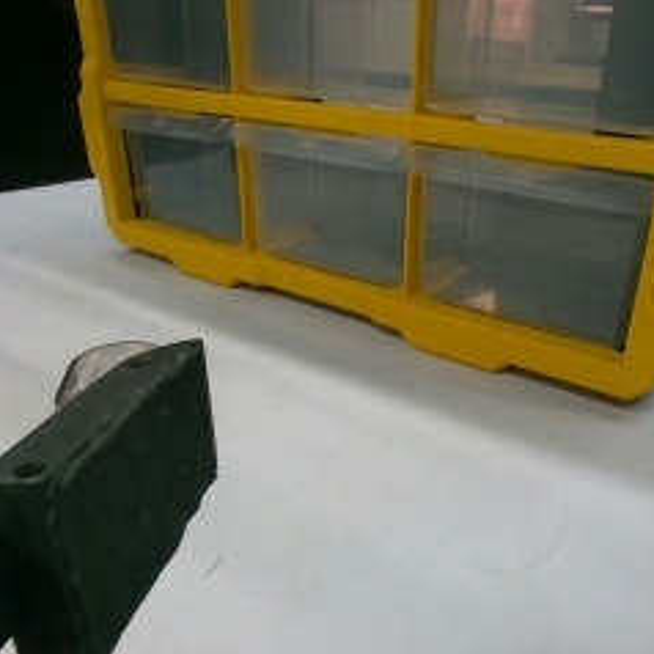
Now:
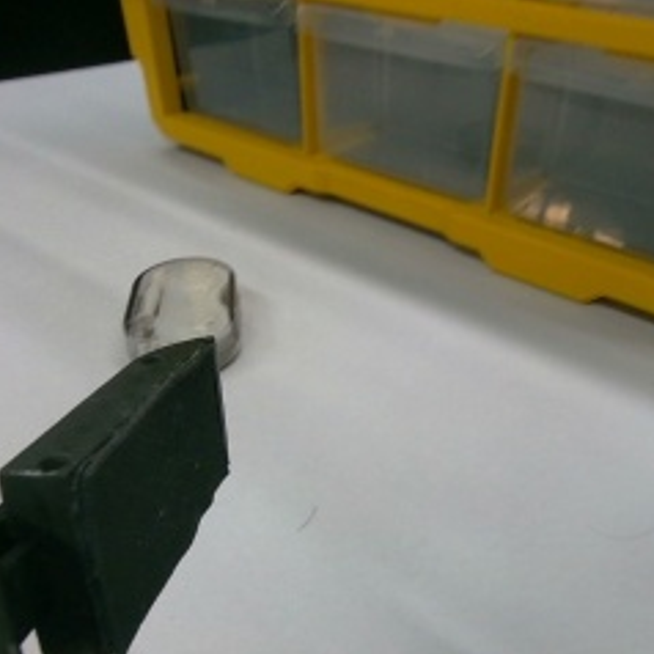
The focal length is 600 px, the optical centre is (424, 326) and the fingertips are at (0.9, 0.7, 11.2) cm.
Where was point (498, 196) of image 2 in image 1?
[414, 280]
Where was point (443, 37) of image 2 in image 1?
[356, 146]
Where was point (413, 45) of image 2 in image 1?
[331, 154]
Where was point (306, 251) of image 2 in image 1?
[240, 336]
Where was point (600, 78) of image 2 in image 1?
[487, 175]
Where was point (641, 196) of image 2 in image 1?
[535, 274]
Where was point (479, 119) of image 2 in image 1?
[396, 215]
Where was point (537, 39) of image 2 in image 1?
[433, 146]
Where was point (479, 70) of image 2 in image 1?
[386, 172]
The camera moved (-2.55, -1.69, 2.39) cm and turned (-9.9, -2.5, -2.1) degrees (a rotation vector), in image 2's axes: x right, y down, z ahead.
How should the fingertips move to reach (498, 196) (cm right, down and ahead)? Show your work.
Same point in image 1: (414, 280)
Lens distortion: small
Without the rotation = (414, 280) rotated by (9.9, 2.5, 2.1) degrees = (444, 173)
Shift in x = 444 - 498 = -54 px
Pixels from centre = 444 - 424 = 20 px
Depth = (focal length * move right - pixels from centre * move ahead) / shift = (600 * (-2.55) - 20 * 2.39) / (-54) = (-1530 - 47.8) / (-54) = -1577.8 / (-54) = 29.2 cm
Right of the camera = (x - centre x) * depth / focal length = (498 - 424) * 29.2 / 600 = 3.6 cm
Down from the camera = (y - centre y) * depth / focal length = (196 - 326) * 29.2 / 600 = -6.3 cm
Offset = (right, down, depth) - fingertips = (3.6, -6.3, 29.2) - (0.9, 0.7, 11.2) = (2.7, -7.0, 18.0) cm
Would closing now pinch that exact spot? no
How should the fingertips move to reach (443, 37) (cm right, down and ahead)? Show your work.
Same point in image 1: (356, 146)
Lens distortion: small
Without the rotation = (356, 146) rotated by (9.9, 2.5, 2.1) degrees = (388, 24)
Shift in x = 388 - 443 = -55 px
Pixels from centre = 388 - 424 = -36 px
Depth = (focal length * move right - pixels from centre * move ahead) / shift = (600 * (-2.55) - (-36) * 2.39) / (-55) = (-1530 - (-86.04)) / (-55) = -1443.96 / (-55) = 26.3 cm
Right of the camera = (x - centre x) * depth / focal length = (443 - 424) * 26.3 / 600 = 0.8 cm
Down from the camera = (y - centre y) * depth / focal length = (37 - 326) * 26.3 / 600 = -12.7 cm
Offset = (right, down, depth) - fingertips = (0.8, -12.7, 26.3) - (0.9, 0.7, 11.2) = (-0.1, -13.4, 15.1) cm
Would closing now pinch that exact spot? no
